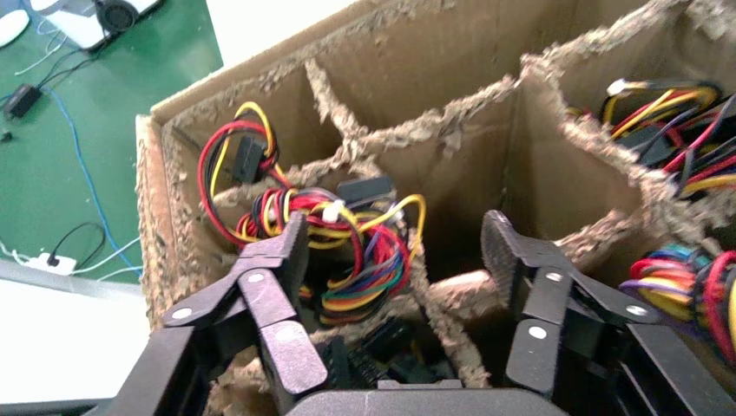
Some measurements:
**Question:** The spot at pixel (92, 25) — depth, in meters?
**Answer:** 1.88 metres

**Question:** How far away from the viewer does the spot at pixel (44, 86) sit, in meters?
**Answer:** 1.96 metres

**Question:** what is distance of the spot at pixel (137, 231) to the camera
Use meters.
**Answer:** 1.41 metres

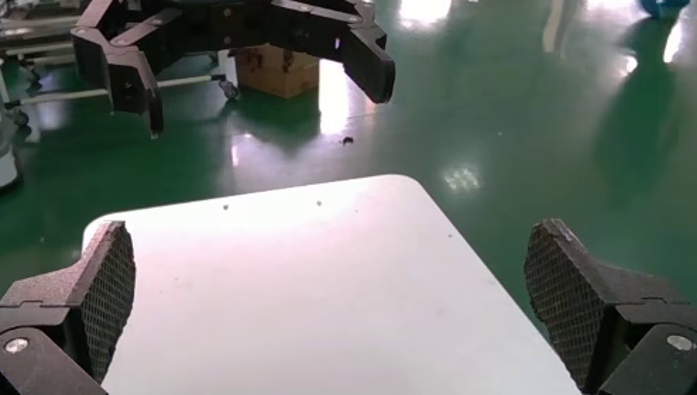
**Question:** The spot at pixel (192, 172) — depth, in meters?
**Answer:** 2.36 metres

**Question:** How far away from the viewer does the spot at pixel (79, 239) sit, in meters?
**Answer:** 1.97 metres

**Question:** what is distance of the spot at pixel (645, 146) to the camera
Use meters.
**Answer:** 2.62 metres

